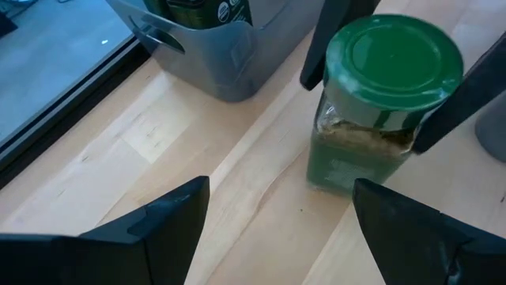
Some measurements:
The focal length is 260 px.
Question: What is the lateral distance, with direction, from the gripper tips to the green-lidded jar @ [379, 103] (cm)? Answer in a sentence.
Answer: The lateral shift required before the jaws line up with the green-lidded jar @ [379, 103] is 2.9 cm to the right.

